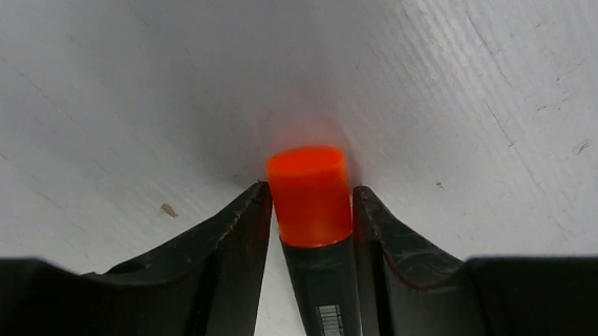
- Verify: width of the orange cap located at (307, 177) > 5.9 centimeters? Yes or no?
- No
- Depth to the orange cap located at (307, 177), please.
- 13.1 centimeters
